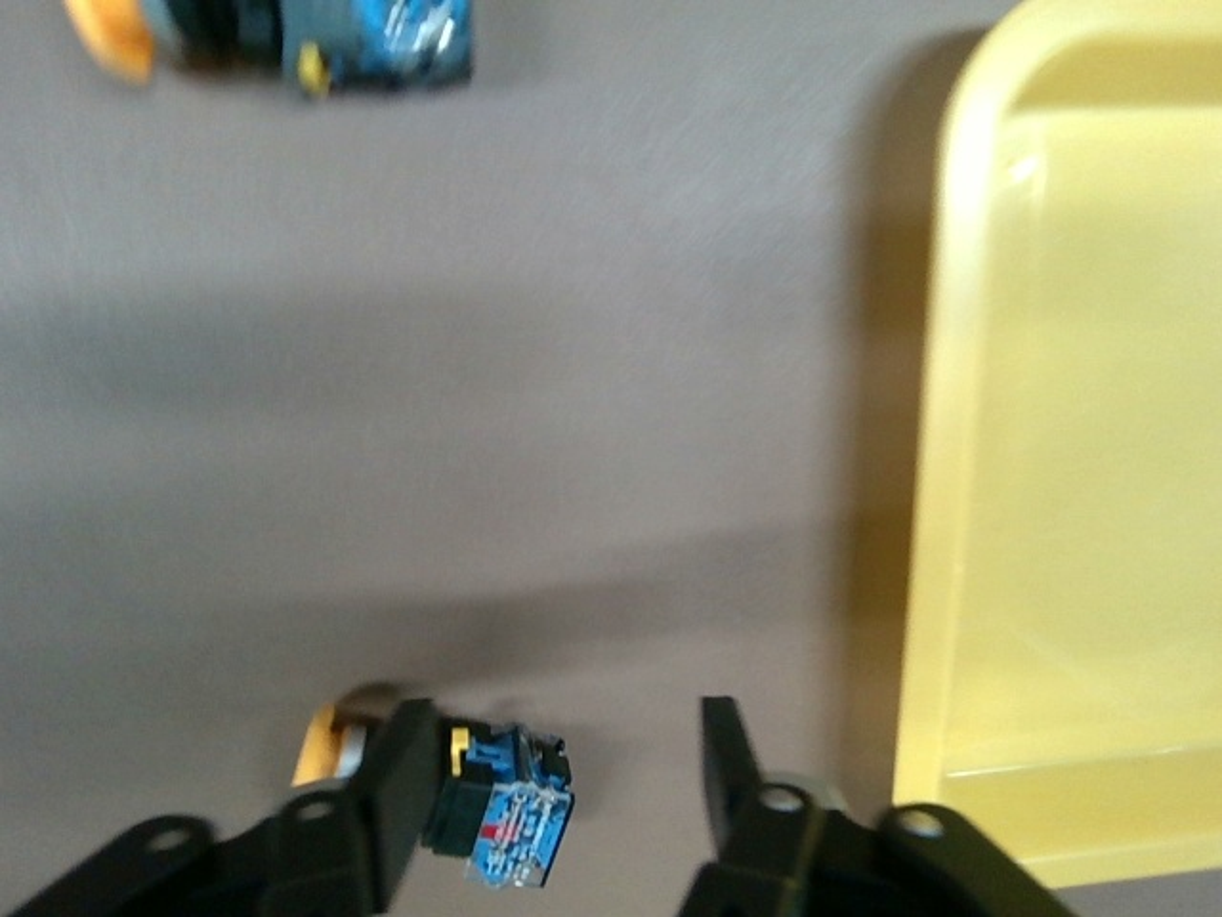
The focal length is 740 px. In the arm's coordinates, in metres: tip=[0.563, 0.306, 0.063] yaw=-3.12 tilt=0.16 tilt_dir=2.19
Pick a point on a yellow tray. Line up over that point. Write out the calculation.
Yellow tray: pixel (1062, 715)
Where the gripper would land: (558, 604)
Error right in the picture ≈ 0.176 m
Error up in the picture ≈ -0.054 m
Picture right, in the arm's axes = (cos(yaw), sin(yaw)) = (cos(-3.12), sin(-3.12)) = (-1.000, -0.022)
Picture up, in the arm's axes = (-sin(yaw), cos(yaw)) = (0.022, -1.000)
Move = error right × picture right + error up × picture up = 0.176 × (-1.000, -0.022) + (-0.054) × (0.022, -1.000) = (-0.177, 0.050) m
Goal = tip + move = (0.563, 0.306) + (-0.177, 0.050) = (0.386, 0.356) m
Distance to move = √((-0.177)² + 0.050²) = 0.184 m
Lined up before moving (within 0.02 m)? 0.184 ≥ 0.02, so no
